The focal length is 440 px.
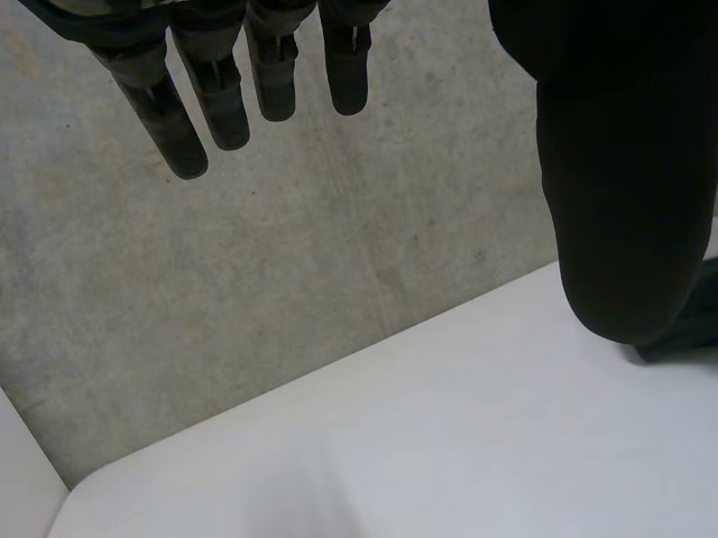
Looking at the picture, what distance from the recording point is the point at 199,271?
0.68 metres

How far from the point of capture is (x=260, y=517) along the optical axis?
19.08 inches

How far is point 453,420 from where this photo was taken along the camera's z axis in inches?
20.90

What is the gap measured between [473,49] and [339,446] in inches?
26.21

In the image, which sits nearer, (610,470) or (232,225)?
(610,470)

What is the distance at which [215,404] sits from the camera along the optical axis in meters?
0.73

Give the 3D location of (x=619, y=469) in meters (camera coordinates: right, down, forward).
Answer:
(0.234, 0.177, 0.392)

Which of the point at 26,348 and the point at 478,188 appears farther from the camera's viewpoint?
the point at 478,188

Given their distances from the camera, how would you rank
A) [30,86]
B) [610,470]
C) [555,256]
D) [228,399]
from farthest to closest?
[555,256]
[228,399]
[30,86]
[610,470]

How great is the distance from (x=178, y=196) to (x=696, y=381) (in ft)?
2.26

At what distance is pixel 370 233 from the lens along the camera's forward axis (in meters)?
0.75

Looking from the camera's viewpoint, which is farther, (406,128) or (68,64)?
(406,128)

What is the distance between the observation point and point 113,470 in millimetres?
673

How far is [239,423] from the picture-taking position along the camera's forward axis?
2.259 feet

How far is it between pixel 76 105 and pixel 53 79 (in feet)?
0.13

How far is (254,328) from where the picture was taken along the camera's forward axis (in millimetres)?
724

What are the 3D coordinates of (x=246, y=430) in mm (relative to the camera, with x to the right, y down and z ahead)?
(-172, 239, 663)

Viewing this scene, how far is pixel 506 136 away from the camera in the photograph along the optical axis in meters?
0.80

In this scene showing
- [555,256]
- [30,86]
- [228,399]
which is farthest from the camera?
[555,256]

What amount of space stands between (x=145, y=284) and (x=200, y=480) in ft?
0.96

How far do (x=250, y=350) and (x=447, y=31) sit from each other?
0.62m

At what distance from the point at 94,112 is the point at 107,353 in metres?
0.35

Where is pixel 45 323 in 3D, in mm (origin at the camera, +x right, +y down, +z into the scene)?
(-455, 73, 631)
